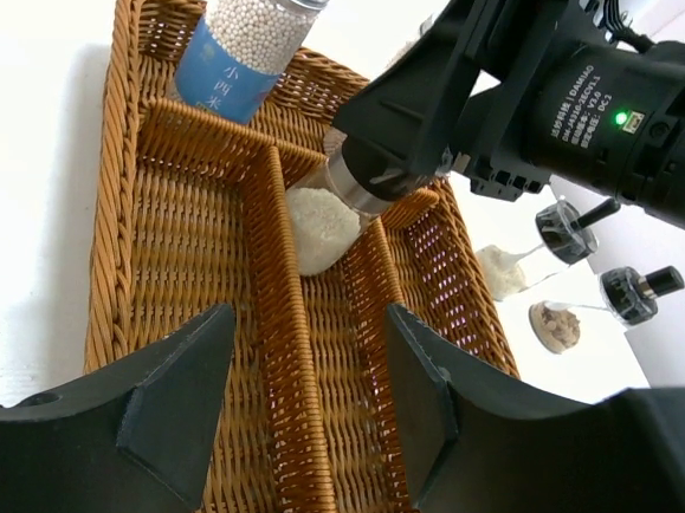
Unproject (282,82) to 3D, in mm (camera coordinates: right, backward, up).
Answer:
(-54, -412, 156)

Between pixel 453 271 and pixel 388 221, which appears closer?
pixel 453 271

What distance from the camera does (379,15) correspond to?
64.3 centimetres

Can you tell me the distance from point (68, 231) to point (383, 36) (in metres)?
0.561

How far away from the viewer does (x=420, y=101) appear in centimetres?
22.4

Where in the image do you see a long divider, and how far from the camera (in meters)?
(285,328), 0.263 meters

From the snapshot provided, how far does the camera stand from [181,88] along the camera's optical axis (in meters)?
0.298

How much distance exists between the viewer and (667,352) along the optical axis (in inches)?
26.91

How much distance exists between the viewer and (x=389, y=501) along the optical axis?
29.0cm

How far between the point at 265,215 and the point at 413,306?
16.3 cm

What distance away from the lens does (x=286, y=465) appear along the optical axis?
0.242 meters

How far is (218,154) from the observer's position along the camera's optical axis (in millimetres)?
312

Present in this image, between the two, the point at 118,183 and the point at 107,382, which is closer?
the point at 107,382

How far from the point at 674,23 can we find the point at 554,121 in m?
0.750

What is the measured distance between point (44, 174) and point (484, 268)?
0.406 m

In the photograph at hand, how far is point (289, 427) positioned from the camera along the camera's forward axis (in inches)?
9.67

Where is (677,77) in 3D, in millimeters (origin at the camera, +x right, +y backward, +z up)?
(122, -173, 65)

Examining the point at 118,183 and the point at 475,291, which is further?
the point at 475,291
